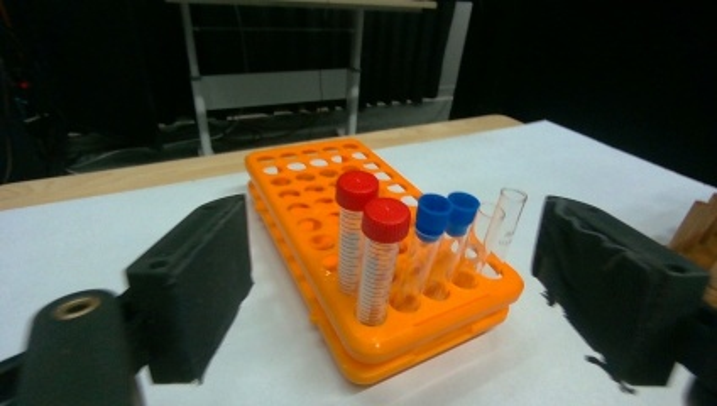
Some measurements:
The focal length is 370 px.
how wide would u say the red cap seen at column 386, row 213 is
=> Approximately 20 mm
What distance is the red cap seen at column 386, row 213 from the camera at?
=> Approximately 159 mm
